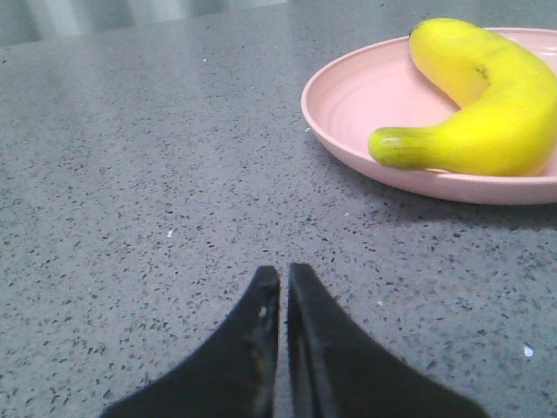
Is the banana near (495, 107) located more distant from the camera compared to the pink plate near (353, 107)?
No
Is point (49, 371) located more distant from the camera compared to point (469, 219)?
No
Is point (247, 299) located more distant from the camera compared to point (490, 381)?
No
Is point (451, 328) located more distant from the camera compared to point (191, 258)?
No
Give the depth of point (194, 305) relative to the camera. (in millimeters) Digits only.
184
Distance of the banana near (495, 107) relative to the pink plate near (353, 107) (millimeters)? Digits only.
117
